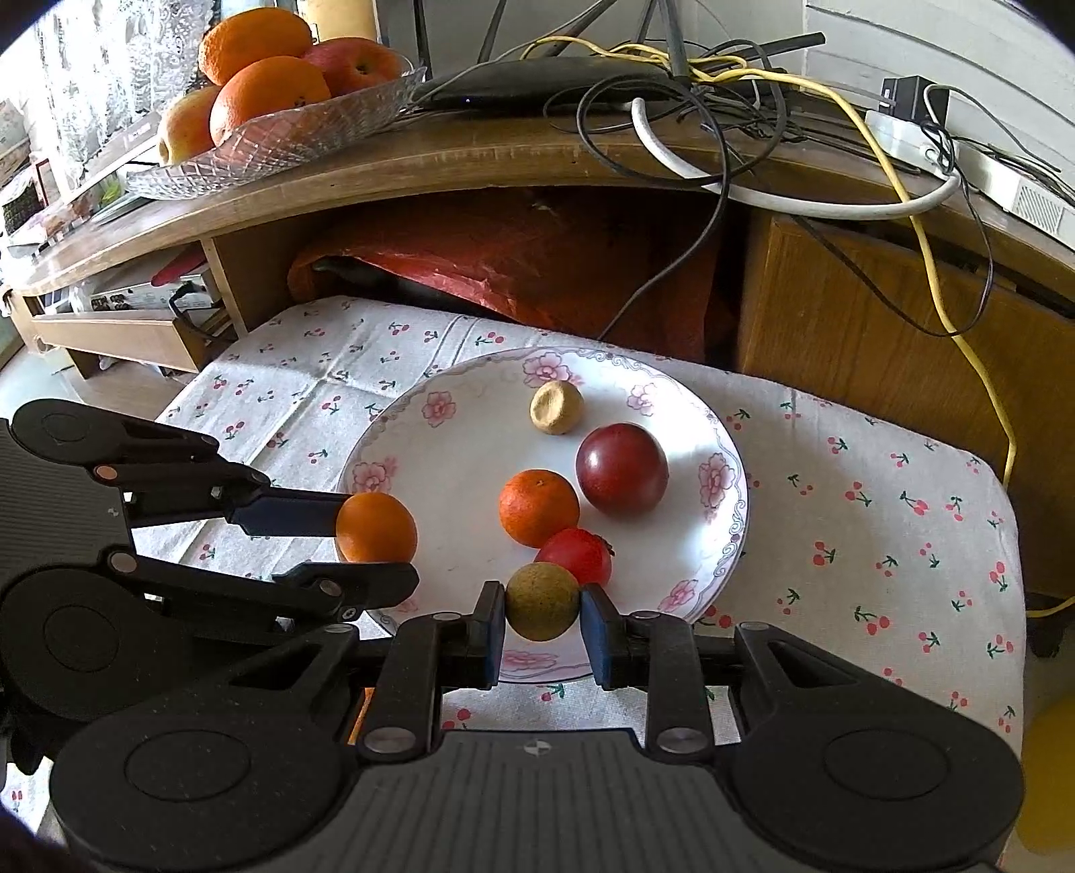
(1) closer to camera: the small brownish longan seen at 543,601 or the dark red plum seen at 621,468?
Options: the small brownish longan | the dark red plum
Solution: the small brownish longan
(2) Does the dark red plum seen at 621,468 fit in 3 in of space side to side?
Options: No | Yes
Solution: Yes
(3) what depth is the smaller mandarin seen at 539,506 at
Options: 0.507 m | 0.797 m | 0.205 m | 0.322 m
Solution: 0.205 m
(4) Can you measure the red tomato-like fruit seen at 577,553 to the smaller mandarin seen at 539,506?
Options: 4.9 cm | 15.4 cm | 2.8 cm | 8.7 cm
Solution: 2.8 cm
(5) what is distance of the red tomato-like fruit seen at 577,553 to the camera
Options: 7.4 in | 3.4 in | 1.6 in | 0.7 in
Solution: 7.4 in
